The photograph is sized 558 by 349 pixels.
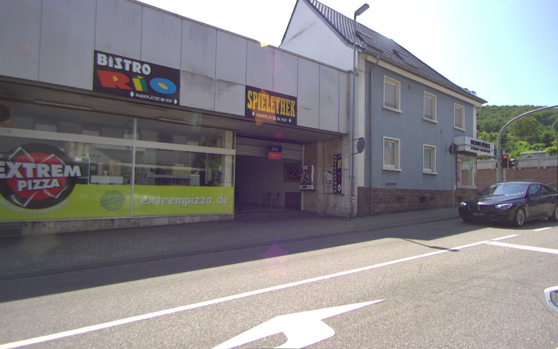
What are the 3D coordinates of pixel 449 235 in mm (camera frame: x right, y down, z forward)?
(4741, 1587, 8044)

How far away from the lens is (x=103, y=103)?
785cm

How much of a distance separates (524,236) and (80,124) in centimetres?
1438

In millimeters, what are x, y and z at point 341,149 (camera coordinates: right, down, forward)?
(2514, -1084, 11980)

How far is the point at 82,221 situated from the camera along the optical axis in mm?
7984

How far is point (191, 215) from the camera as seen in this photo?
9.63m

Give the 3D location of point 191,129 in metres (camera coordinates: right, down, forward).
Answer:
(-3.39, -1.71, 10.76)

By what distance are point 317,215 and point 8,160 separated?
31.5 feet

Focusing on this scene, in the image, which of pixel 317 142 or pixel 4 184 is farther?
pixel 317 142

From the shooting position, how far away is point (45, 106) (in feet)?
25.9

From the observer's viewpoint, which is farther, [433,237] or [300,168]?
[300,168]

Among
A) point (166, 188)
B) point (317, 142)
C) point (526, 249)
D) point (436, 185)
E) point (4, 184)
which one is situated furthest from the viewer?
point (436, 185)

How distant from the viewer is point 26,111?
28.2ft

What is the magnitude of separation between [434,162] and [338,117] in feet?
24.7

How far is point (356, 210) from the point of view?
11.9m

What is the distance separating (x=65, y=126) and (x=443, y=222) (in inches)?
567

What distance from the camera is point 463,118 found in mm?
17763

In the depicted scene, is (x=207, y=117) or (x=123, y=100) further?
(x=207, y=117)

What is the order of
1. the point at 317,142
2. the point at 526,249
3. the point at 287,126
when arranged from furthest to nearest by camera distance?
the point at 317,142, the point at 287,126, the point at 526,249

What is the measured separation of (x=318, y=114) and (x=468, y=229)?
622 centimetres

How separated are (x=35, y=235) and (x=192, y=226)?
384 centimetres

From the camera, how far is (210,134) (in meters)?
11.7

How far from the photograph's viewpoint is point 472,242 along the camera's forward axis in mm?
6982
